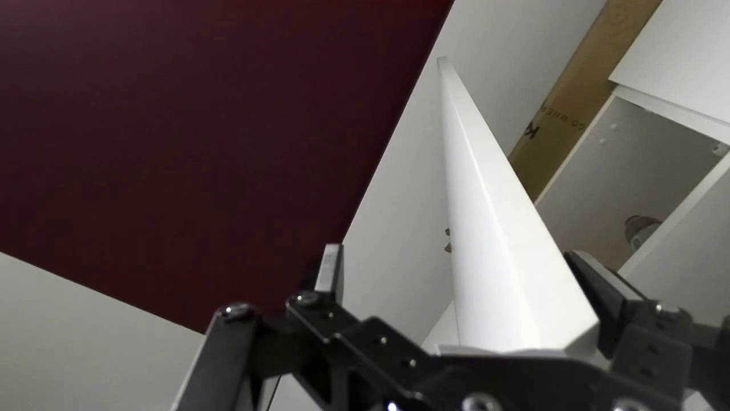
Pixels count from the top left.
Camera-to-point (728, 200) range (meters)? Reply in plain English. From where the picture was taken, point (728, 200) is about 0.50 meters away.
How much further from the lens than point (296, 68) is point (67, 350) (meters)? Reply in plain English. The distance from the camera to point (67, 350) exceeds that to point (296, 68) by 0.84 meters.
Which object has the greater depth, point (268, 209) or point (443, 172)? Reply in plain English. As for point (268, 209) and point (443, 172), the farther away is point (268, 209).
Tell me if point (175, 80) is nearer to the camera than 3.5 meters. (yes/no) Yes.
Now find how far point (67, 350) is from point (728, 200). Measure in meters. Reply in plain English. From point (728, 200) to point (67, 350) it is 2.80 meters.
What depth does the camera see point (213, 144) at (meters)? Reply in plain English. The depth of point (213, 144) is 1.51 meters.
